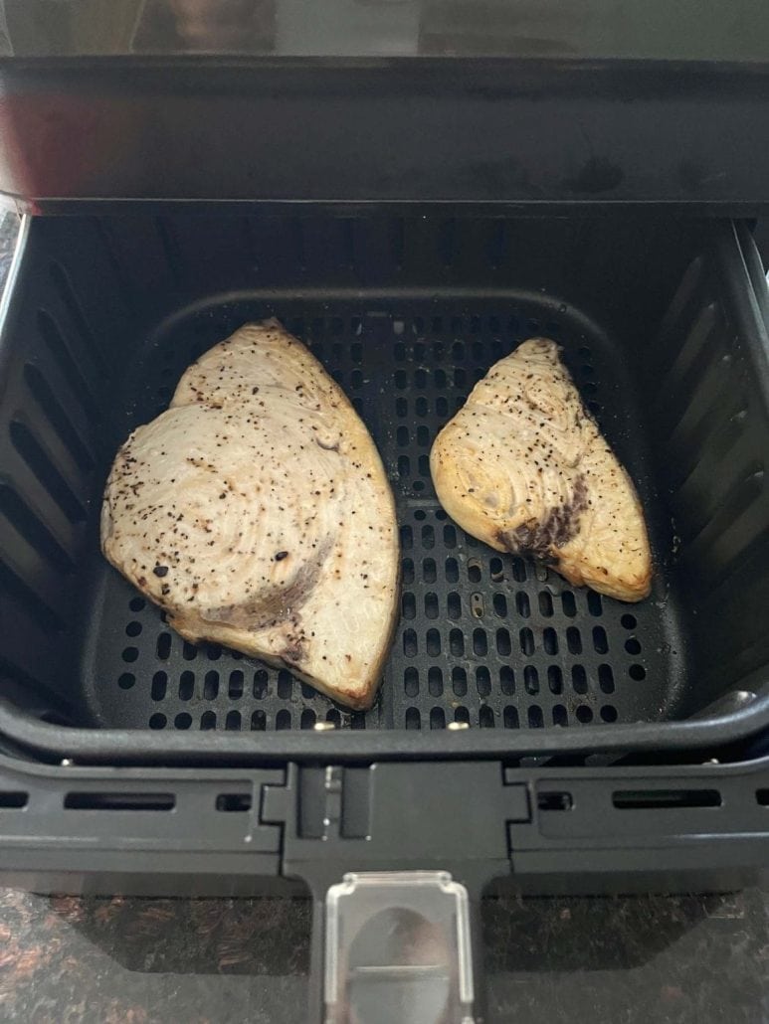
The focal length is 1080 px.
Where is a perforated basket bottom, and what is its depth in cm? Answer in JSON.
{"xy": [447, 573], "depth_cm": 41.5}
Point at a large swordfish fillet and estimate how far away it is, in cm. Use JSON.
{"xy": [262, 514], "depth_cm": 39.7}
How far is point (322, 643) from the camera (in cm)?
37.9
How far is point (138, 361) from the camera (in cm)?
46.1
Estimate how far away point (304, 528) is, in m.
0.397
